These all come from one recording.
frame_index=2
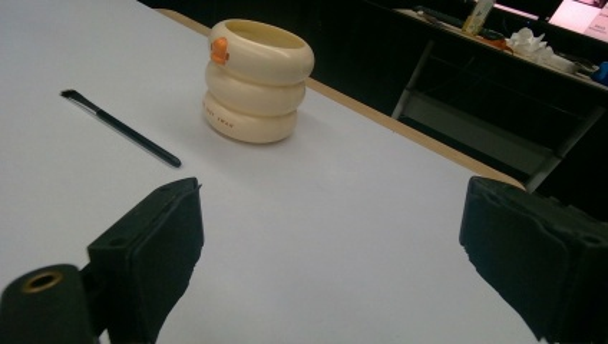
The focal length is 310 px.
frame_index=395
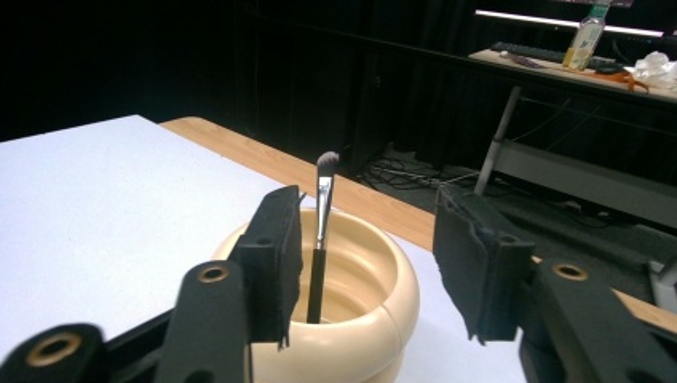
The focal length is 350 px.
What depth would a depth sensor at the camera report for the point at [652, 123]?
Approx. 133.0 cm.
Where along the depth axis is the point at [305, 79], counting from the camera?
Approx. 150.3 cm.
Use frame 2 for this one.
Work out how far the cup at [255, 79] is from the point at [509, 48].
Approx. 118.7 cm.
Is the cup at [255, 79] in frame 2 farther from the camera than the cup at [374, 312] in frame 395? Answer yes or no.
Yes.
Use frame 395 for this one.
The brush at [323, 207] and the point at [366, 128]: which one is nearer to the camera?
The brush at [323, 207].
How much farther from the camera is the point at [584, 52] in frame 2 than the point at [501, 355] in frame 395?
104.3 cm.
